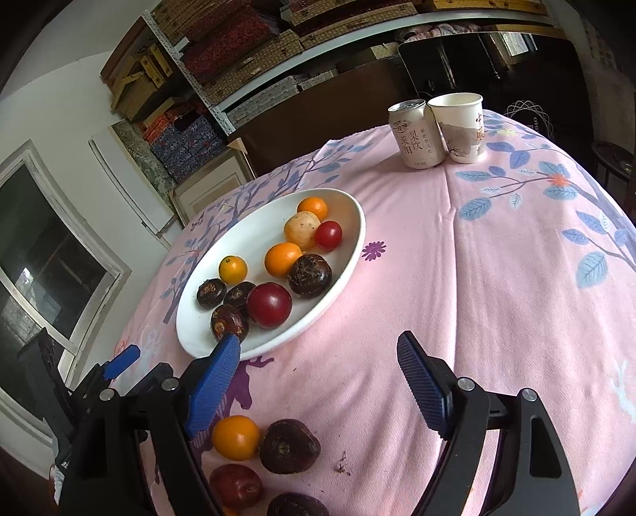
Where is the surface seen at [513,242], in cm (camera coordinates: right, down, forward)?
(16.1, -2.4, 15.6)

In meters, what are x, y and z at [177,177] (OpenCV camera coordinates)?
(-0.968, -0.635, 1.379)

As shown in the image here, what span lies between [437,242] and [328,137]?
1.00m

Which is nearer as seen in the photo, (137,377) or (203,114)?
(137,377)

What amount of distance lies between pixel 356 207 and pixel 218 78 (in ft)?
3.87

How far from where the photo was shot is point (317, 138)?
1023 millimetres

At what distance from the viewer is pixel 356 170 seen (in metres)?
0.38

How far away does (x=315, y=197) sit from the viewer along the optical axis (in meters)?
0.29

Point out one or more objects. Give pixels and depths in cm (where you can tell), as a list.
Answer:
- red tomato (269, 305): 20.1 cm
- dark chestnut (289, 447): 12.7 cm
- drink can (416, 135): 25.9 cm
- white plate (350, 254)
- paper cup (461, 127): 21.7 cm

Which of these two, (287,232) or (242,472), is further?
(287,232)

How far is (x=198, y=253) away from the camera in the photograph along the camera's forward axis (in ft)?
1.58

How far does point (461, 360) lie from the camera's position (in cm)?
13.2

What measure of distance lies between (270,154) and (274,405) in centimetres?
118.7

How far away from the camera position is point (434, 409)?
0.07 meters

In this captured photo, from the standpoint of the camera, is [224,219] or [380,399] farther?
[224,219]

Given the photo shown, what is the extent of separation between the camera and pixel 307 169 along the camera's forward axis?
458mm

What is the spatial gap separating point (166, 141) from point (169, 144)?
0.04 m

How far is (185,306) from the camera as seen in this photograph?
288 mm
